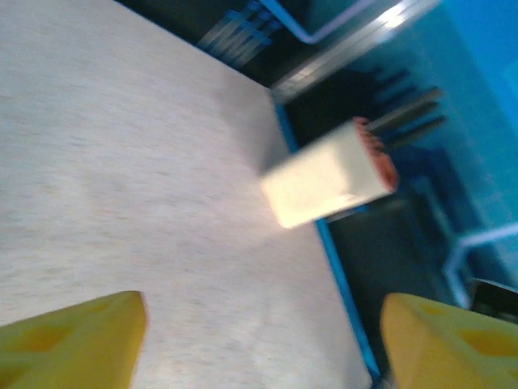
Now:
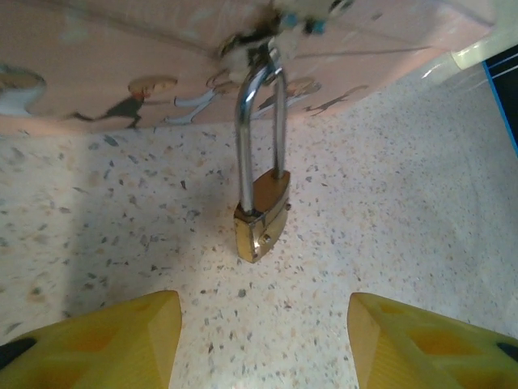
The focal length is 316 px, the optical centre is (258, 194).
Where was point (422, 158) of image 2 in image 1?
[232, 311]
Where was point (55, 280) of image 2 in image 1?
out of view
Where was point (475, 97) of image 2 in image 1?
[299, 246]
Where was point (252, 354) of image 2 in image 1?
out of view
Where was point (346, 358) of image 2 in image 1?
out of view
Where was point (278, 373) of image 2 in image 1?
out of view
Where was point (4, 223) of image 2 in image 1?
out of view
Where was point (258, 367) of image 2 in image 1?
out of view
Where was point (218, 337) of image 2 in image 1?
out of view
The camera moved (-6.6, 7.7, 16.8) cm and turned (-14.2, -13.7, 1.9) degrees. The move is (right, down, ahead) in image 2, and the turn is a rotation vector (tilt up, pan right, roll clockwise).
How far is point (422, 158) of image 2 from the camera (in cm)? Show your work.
In image 1: (232, 311)
Lens distortion: small
Without the rotation = (232, 311) rotated by (14.2, 13.7, -1.9) degrees = (310, 228)
Shift in x = 310 − 422 = -112 px
Pixels from centre = 310 − 258 = 52 px
Depth = (focal length × move right − pixels from centre × move ahead) / shift = (316 × (-6.6) − 52 × 16.8) / (-112) = (-2085.6 − 873.6) / (-112) = -2959.2 / (-112) = 26.4 cm
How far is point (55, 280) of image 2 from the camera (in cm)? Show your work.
In image 1: out of view, so can't triangulate
Depth ≈ 8.8 cm
